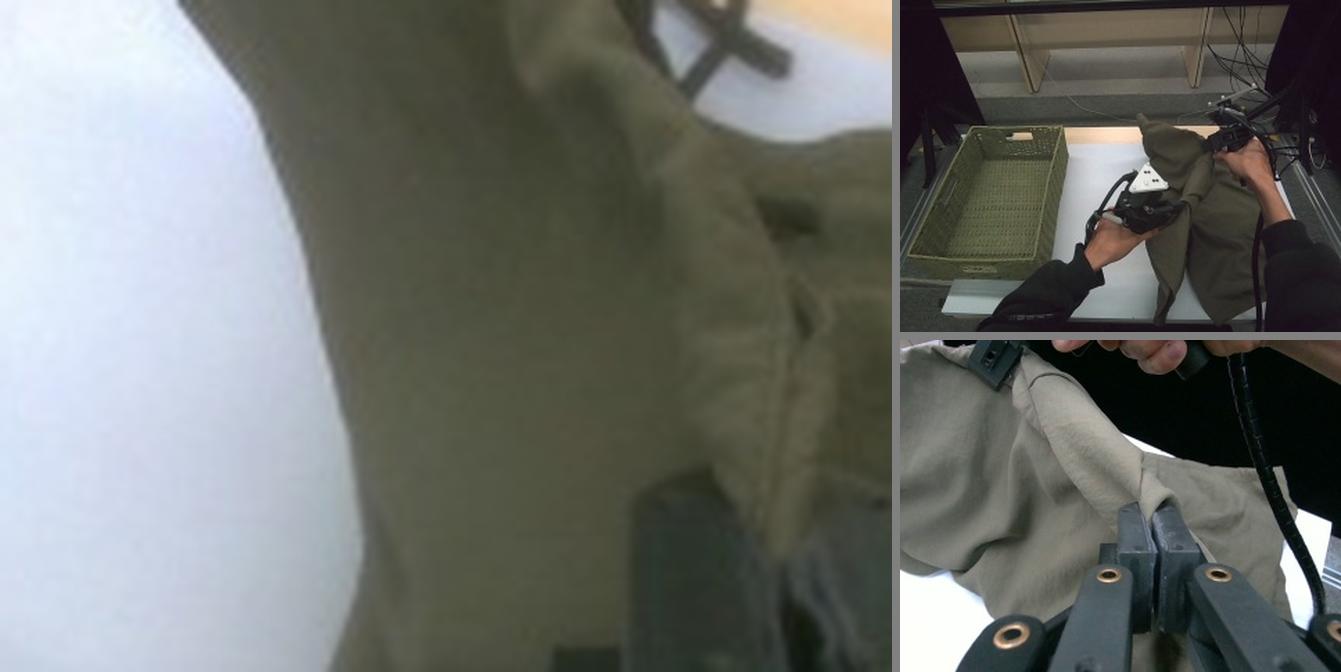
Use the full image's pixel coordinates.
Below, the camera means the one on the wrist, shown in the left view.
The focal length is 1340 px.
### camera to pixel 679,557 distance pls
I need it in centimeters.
9cm.

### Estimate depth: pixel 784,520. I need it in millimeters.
103mm.

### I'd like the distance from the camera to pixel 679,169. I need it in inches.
6in.

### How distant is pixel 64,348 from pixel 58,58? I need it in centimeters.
9cm.

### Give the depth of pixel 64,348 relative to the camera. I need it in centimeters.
34cm.

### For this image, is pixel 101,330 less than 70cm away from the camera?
Yep.

